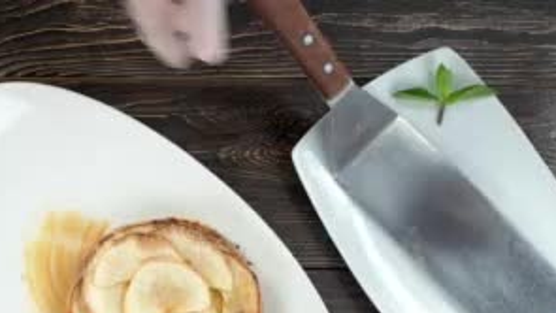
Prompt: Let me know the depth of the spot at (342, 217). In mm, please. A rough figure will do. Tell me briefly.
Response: 1132 mm, roughly.

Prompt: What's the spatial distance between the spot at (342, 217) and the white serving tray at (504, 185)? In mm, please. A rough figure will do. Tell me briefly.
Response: 106 mm or so.

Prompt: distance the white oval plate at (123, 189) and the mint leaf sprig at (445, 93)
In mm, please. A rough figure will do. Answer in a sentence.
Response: They're about 211 mm apart.

